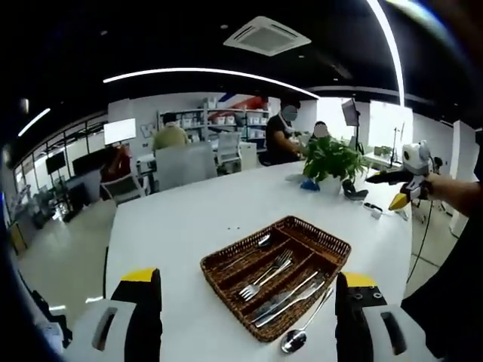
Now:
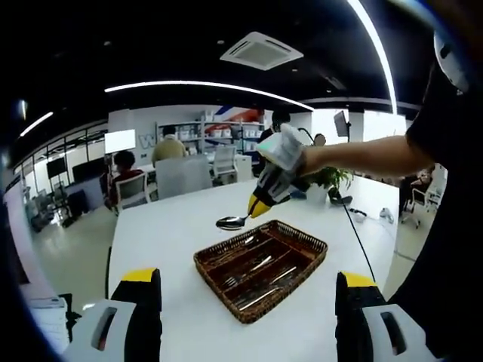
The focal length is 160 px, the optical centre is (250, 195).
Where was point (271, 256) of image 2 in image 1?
[290, 261]
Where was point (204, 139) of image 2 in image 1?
[207, 127]
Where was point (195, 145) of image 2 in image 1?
[198, 133]
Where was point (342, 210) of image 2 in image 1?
[356, 205]
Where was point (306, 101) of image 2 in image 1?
[311, 89]
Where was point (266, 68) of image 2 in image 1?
[271, 54]
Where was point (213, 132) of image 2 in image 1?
[216, 119]
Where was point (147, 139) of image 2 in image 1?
[148, 128]
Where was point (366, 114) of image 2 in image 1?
[372, 104]
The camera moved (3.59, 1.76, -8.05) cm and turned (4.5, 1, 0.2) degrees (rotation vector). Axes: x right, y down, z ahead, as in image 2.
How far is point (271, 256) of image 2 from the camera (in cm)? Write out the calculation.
Match in image 1: (290, 261)
Lens distortion: too large to triangulate
Estimated depth ≈ 47.4 cm
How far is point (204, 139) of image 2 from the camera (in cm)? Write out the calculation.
Match in image 1: (207, 127)
Lens distortion: too large to triangulate
Estimated depth ≈ 437.3 cm
